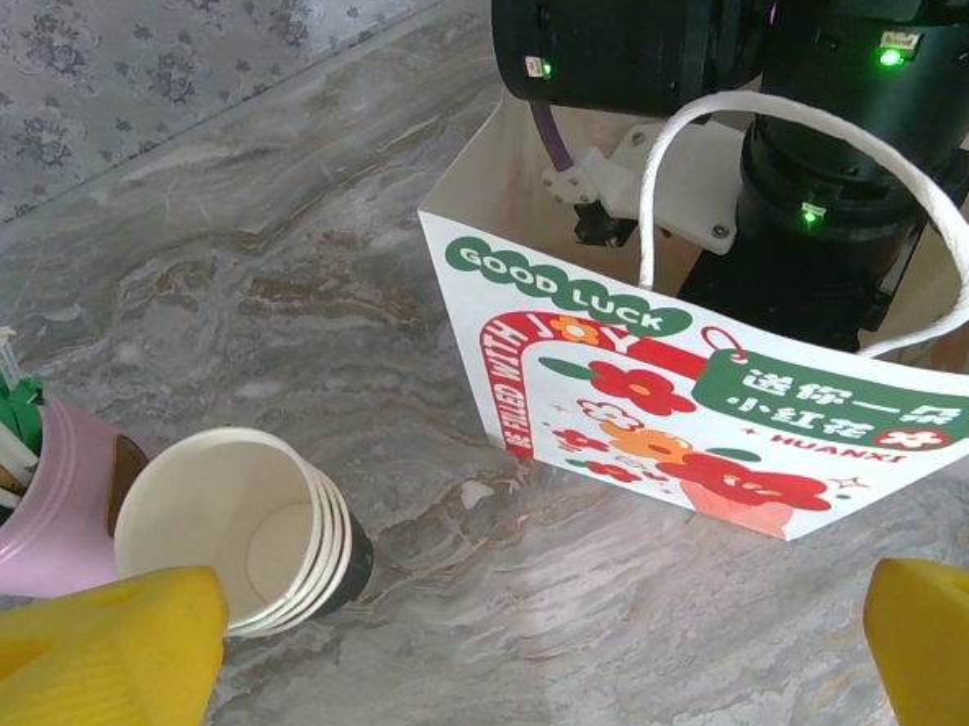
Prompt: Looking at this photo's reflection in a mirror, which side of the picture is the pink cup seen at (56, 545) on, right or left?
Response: right

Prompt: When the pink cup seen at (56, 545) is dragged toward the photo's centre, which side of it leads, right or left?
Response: right

